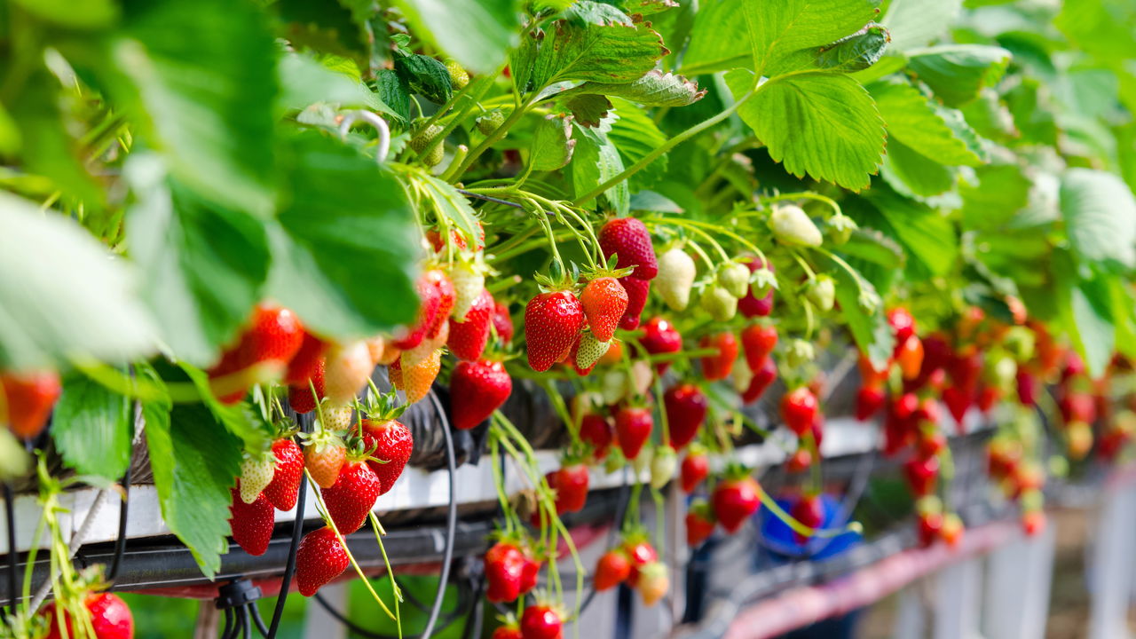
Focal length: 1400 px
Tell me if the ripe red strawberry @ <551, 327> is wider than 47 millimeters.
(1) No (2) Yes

1

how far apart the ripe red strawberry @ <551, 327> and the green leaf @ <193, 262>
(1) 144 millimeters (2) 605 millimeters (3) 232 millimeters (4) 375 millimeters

3

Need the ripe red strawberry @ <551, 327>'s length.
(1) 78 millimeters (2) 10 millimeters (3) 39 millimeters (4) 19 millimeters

3

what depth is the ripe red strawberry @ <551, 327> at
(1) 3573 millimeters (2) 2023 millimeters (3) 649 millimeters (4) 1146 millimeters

3

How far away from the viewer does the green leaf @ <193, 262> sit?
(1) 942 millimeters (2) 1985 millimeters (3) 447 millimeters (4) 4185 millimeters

3

